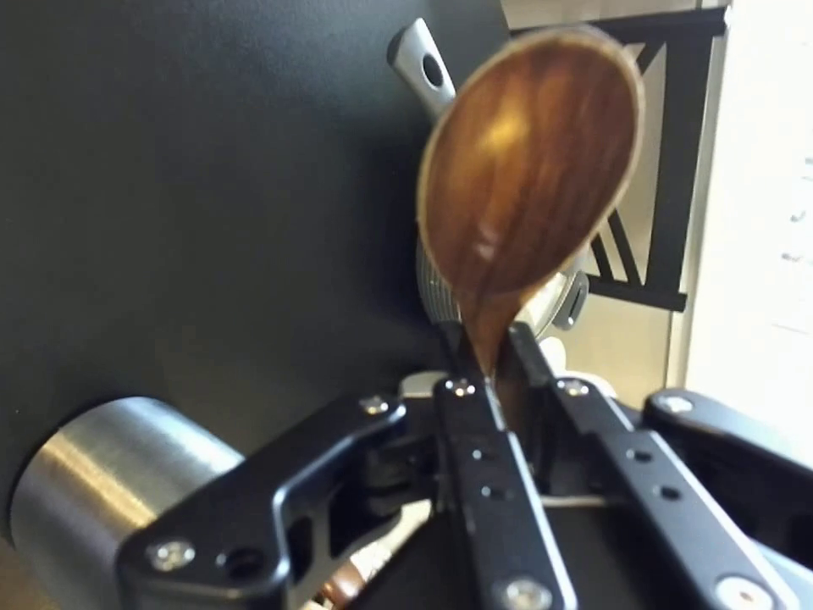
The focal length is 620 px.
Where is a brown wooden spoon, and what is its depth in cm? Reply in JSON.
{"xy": [533, 161], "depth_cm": 14.8}
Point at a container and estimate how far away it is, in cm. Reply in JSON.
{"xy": [108, 483], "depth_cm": 34.8}
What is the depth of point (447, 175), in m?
0.15
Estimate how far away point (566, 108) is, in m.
0.14
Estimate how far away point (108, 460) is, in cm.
36.2
